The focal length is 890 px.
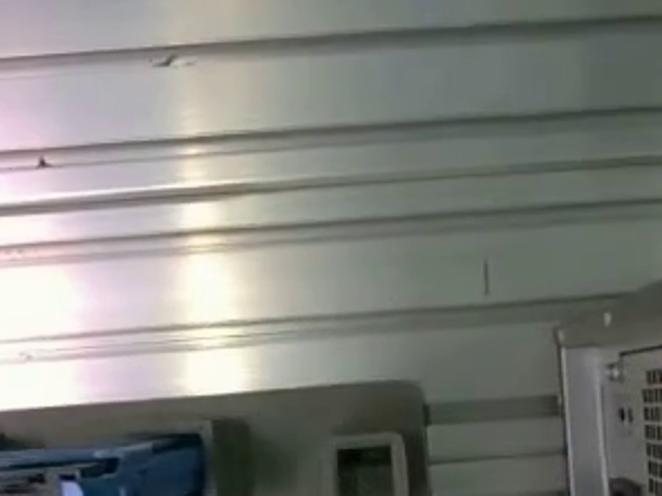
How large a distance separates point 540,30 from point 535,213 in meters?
0.08

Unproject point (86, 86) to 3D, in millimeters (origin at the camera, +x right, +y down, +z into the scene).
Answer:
(-102, -67, 393)

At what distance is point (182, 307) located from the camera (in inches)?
14.75

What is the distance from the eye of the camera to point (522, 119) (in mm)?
381

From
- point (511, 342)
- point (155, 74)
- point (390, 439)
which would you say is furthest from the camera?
point (155, 74)

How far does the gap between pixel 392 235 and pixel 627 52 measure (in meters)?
0.13

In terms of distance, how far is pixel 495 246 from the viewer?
14.65 inches

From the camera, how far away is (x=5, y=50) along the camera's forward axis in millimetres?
397

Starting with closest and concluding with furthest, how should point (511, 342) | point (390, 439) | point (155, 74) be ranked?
point (390, 439) < point (511, 342) < point (155, 74)

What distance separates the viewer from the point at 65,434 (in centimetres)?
36.1

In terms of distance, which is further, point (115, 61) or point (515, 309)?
point (115, 61)

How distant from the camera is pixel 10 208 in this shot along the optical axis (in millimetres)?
386

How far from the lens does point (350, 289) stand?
0.37m

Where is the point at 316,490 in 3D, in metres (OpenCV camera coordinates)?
(-0.006, 0.098, 0.352)

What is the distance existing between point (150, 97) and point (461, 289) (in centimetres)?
15.4

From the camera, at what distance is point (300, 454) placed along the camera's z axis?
356mm

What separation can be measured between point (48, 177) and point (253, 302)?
4.00 inches

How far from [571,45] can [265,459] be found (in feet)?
0.71

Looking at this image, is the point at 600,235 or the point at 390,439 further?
the point at 600,235

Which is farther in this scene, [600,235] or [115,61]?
[115,61]

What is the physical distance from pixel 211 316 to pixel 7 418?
0.302 ft

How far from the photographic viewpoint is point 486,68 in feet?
1.26

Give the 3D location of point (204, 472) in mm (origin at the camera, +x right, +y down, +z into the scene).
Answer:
(-45, 82, 318)
